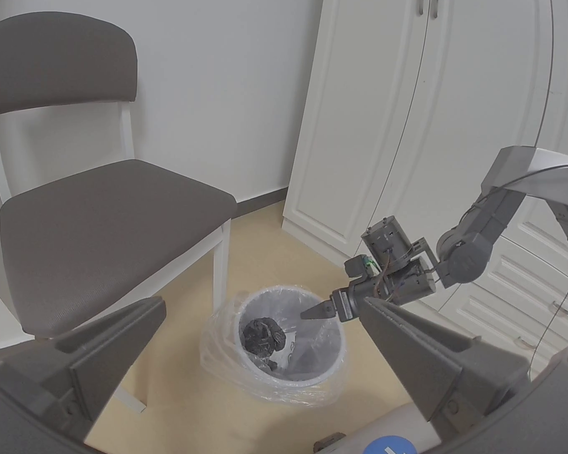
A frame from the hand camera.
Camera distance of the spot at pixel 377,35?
51.7 cm

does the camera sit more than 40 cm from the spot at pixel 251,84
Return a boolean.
true

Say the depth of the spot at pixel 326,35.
61.3 cm

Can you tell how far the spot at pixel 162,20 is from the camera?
39.3 cm

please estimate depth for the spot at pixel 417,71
50.1 cm

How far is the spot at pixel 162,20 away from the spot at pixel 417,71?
79.6 cm

